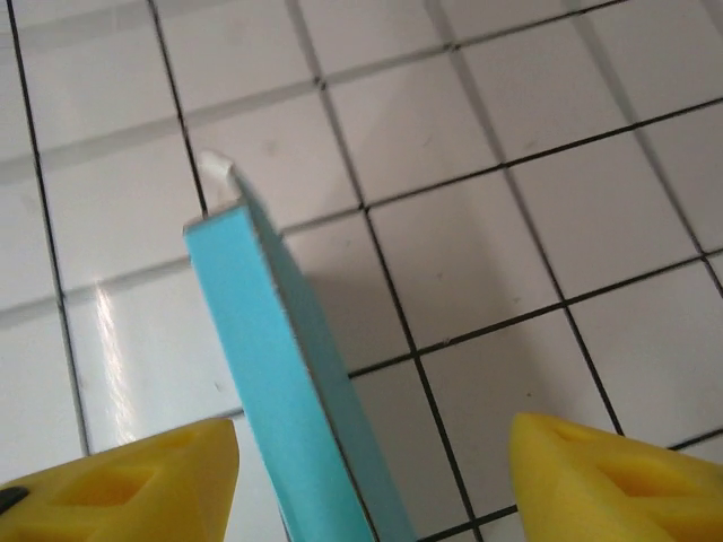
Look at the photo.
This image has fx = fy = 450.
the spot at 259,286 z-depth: 6 inches
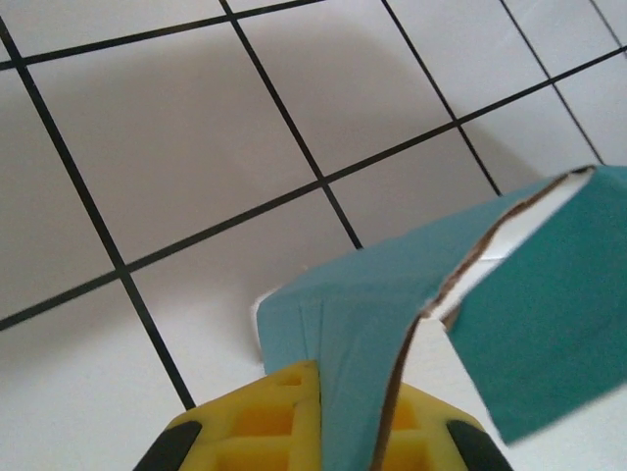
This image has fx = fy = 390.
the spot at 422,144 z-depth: 9 inches
